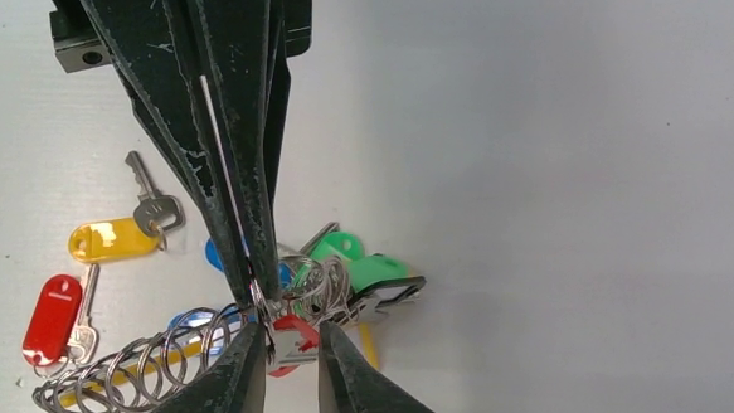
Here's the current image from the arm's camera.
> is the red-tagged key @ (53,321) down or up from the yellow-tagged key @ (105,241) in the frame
down
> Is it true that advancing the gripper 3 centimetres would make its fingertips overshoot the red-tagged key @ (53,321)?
no
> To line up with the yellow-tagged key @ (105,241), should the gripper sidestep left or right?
left
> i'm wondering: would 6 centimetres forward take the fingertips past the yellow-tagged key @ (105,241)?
no
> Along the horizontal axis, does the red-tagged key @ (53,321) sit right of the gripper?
no
